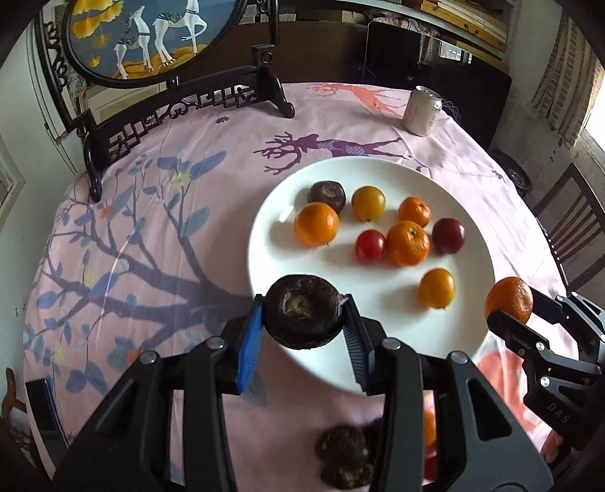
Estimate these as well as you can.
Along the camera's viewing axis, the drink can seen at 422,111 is 0.337 meters out.
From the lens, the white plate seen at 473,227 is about 0.221 meters away.
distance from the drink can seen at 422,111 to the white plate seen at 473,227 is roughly 0.250 meters
